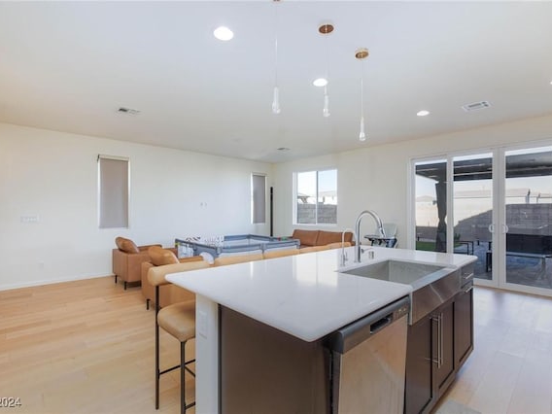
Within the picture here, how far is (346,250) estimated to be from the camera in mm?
2785

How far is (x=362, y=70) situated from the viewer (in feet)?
9.73

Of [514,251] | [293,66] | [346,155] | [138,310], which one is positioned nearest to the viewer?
[293,66]

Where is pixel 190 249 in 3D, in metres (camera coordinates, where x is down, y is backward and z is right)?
(0.77, -5.14, -1.55)

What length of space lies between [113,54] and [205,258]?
117 inches

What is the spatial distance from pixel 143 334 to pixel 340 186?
18.1ft

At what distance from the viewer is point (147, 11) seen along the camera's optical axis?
6.88 ft

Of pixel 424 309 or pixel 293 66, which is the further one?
pixel 293 66

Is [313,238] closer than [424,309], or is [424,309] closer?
[424,309]

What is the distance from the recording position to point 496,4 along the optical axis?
6.64 ft

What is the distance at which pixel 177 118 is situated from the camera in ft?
14.8

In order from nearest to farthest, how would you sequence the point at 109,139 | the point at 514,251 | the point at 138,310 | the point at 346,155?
the point at 138,310, the point at 514,251, the point at 109,139, the point at 346,155

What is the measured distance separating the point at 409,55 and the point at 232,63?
5.60ft

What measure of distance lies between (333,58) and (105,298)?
4534 millimetres

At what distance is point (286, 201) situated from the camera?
8.57m

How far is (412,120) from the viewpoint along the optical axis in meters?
4.66

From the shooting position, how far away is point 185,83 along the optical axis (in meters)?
3.27

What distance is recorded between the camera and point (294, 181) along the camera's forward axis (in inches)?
332

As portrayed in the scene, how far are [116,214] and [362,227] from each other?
5.50 meters

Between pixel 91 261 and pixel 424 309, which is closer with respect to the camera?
pixel 424 309

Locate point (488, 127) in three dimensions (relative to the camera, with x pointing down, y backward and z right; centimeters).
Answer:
(-139, -495, 372)

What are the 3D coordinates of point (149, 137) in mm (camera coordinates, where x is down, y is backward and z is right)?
(-1395, -5688, -2549)

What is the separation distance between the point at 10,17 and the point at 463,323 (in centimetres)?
427
